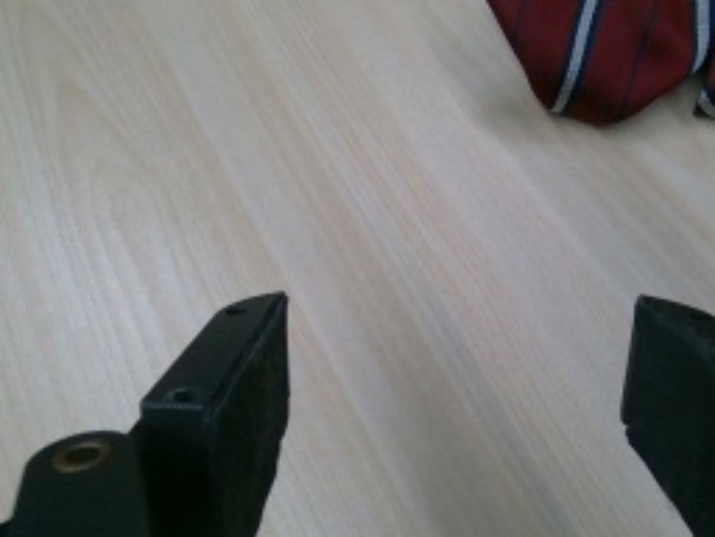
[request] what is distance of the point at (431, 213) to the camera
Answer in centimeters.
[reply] 19.2 cm
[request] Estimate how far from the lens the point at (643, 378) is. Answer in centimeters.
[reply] 9.2 cm
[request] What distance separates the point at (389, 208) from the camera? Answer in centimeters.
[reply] 19.5 cm
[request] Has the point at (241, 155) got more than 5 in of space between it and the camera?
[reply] Yes
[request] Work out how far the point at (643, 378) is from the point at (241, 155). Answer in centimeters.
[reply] 15.3 cm
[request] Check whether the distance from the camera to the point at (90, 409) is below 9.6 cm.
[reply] No
